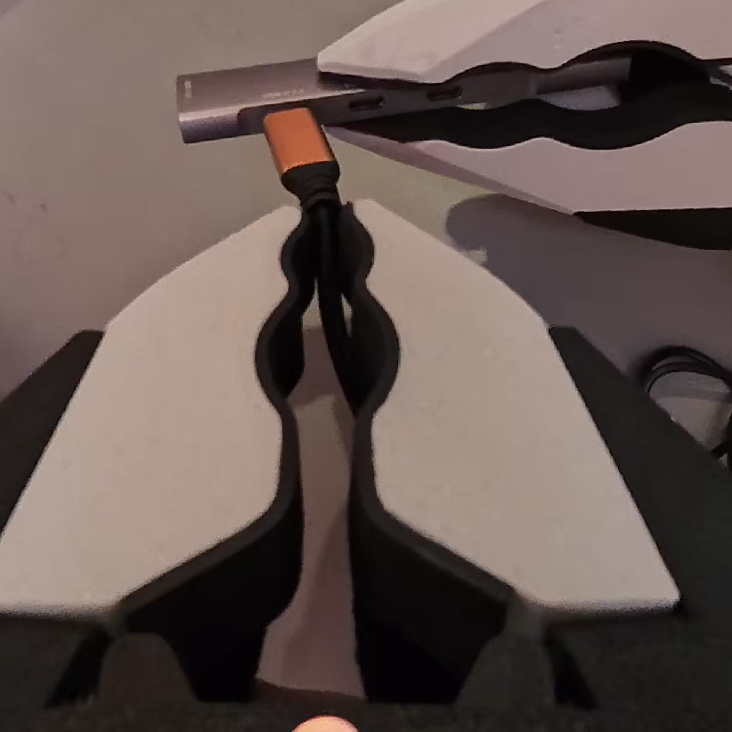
Estimate, in the real 3D scene, the distance from the surface at (234, 4) to the surface at (256, 112). Tell me briefly.
Answer:
~15.5 centimeters
Camera distance of the surface at (104, 372)? Tell me briefly.
Answer:
I'd estimate 8.7 centimeters.
Tell me the distance from the viewpoint to the surface at (234, 4). Tell me briefly.
Answer:
Approximately 27.4 centimeters.
Straight-line distance, the surface at (416, 548) to the surface at (415, 503)? Tell me briefly.
Answer:
0.5 centimeters or so.
Depth difference? the surface at (256, 112) vs. the surface at (415, 503). Tell me briefly.
Answer:
7.8 centimeters, approximately.
i need the depth for the surface at (416, 548)
Tell me briefly.
Answer:
7.1 centimeters, roughly.
